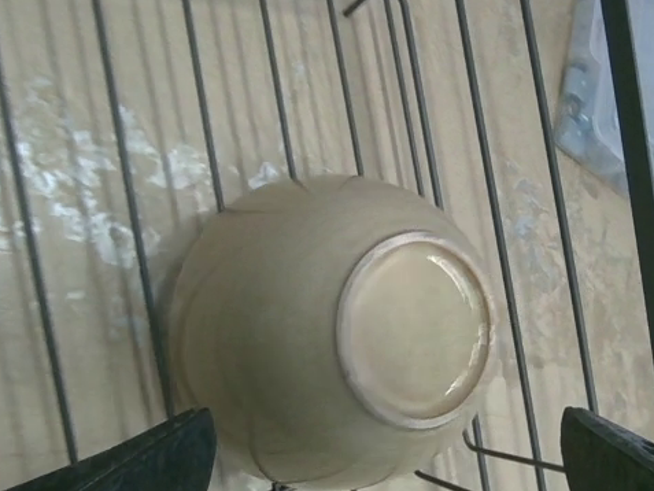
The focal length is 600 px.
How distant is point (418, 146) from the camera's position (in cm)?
29.7

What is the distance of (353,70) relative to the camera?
0.281 metres

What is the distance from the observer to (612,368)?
0.366 meters

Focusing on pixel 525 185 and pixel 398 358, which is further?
pixel 525 185

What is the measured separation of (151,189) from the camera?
22.6cm

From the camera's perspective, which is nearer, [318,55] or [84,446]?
[84,446]

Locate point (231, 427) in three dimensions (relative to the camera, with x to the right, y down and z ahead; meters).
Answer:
(-0.023, 0.044, 0.146)

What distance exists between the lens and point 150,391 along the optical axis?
0.218 meters

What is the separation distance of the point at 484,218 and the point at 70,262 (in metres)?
0.203

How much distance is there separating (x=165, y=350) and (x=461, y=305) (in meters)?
0.123

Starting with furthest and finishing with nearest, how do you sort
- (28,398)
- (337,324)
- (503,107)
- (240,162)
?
(503,107) > (240,162) > (28,398) > (337,324)

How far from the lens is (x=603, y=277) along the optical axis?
0.372 meters

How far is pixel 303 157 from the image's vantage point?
0.261m

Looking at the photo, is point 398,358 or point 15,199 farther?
point 15,199

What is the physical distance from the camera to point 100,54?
222mm

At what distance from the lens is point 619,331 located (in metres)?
0.374

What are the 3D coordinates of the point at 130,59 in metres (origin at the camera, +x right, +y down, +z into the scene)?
(-0.070, -0.067, 0.227)

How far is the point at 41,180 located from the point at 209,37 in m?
0.085

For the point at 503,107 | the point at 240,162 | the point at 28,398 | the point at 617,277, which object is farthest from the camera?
the point at 617,277

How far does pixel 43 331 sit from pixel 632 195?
8.28 inches

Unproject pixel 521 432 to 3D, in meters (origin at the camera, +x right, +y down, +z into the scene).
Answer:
(0.108, 0.104, 0.315)

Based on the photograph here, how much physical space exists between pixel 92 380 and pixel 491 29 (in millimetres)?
275

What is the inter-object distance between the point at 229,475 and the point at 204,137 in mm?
130
